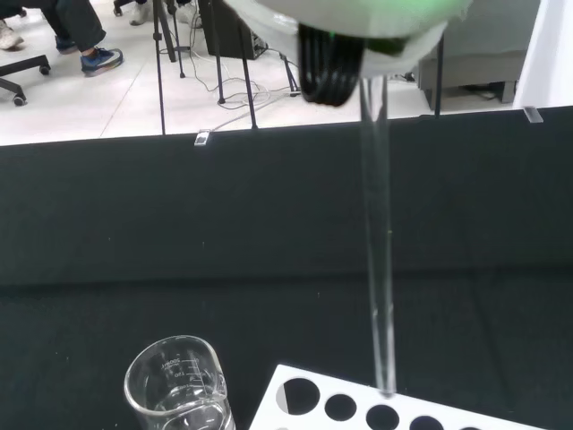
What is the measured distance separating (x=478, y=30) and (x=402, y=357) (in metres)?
1.884

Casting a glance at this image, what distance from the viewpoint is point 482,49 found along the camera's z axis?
6.979 feet

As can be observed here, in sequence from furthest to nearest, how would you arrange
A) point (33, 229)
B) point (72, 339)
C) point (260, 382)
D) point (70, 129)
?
point (70, 129) > point (33, 229) > point (72, 339) > point (260, 382)

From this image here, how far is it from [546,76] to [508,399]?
1385 mm

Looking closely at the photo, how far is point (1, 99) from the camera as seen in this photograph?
2762 mm

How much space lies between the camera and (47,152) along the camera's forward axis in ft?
2.845

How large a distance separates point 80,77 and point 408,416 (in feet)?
9.446

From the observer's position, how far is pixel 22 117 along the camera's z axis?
2550mm

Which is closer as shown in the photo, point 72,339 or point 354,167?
point 72,339

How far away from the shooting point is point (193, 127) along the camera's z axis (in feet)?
7.720

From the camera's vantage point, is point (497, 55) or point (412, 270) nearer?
point (412, 270)

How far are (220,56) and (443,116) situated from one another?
228.5 centimetres

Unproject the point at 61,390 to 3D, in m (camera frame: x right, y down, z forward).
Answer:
(-0.210, 0.161, 0.510)

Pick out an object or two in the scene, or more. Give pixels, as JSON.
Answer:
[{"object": "rod", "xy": [379, 251]}]

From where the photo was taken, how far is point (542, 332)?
511mm

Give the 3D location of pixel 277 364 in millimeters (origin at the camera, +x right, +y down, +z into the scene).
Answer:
(-11, 138, 509)

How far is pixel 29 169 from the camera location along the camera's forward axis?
0.830 metres

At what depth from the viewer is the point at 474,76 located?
220.2cm
